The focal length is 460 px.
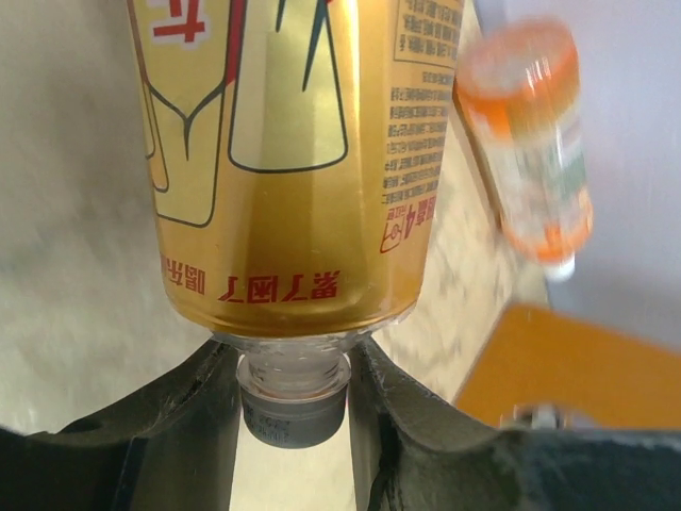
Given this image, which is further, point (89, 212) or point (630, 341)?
point (630, 341)

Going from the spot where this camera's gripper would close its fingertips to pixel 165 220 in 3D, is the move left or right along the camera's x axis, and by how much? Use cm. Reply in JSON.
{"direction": "left", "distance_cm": 2.1}

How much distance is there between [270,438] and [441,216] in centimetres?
22.6

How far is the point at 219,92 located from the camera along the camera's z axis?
7.5 centimetres

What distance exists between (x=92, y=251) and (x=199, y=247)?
92 mm

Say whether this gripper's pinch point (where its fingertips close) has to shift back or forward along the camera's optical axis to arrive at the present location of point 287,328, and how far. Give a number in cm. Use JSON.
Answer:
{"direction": "back", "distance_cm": 5.8}

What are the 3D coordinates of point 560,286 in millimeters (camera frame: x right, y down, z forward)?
(252, 36, 536)

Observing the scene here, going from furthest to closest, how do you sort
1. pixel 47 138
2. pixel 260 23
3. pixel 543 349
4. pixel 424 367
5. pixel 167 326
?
pixel 543 349 > pixel 424 367 > pixel 167 326 > pixel 47 138 > pixel 260 23

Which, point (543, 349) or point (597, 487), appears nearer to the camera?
point (597, 487)

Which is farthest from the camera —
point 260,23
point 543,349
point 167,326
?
point 543,349

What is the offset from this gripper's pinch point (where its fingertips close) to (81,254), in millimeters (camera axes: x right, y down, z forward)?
(-75, -26, 6)

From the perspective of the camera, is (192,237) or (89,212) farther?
(89,212)

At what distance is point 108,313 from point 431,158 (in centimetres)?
13.3

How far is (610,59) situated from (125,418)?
1.079 ft

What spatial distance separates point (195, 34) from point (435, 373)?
33.9 cm

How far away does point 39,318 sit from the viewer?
14.9cm

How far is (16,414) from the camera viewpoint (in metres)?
0.151

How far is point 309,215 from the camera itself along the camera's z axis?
0.270ft

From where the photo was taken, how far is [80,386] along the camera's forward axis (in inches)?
6.47

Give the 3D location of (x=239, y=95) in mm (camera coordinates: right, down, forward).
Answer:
(-17, -26, 75)

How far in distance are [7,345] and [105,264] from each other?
40 mm

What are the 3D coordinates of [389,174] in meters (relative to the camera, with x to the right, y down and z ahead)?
(0.009, -0.015, 0.086)

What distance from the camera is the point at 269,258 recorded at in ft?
0.276

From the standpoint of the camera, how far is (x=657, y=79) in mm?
282

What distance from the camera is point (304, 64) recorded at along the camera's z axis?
7.3 centimetres

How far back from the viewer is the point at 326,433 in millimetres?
121

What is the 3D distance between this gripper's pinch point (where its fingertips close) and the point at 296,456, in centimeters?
15.4
